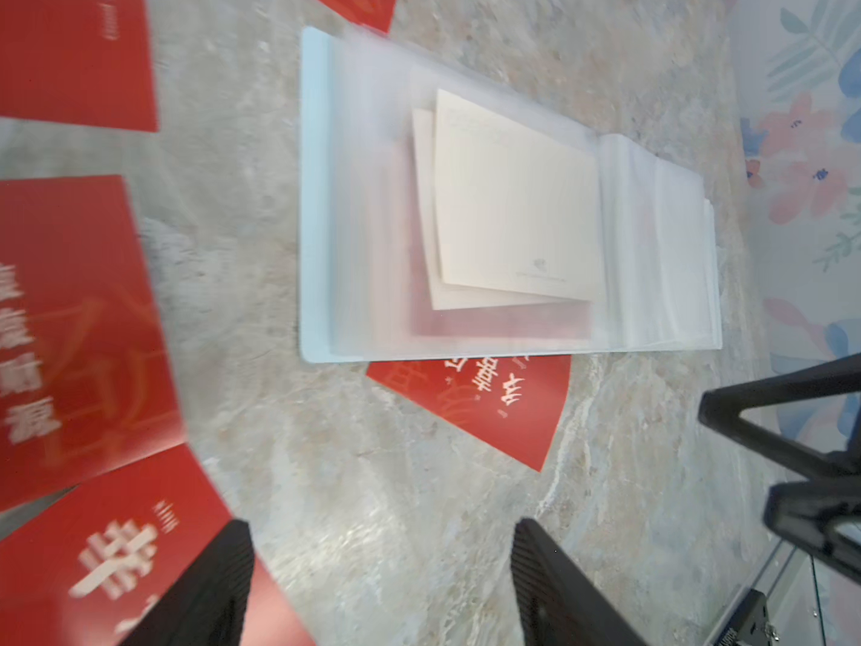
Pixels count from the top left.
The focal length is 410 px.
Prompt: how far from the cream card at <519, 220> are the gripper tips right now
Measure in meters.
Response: 0.179 m, roughly.

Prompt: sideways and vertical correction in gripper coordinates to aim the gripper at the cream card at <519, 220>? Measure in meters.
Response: Go 0.076 m to the right and 0.025 m up.

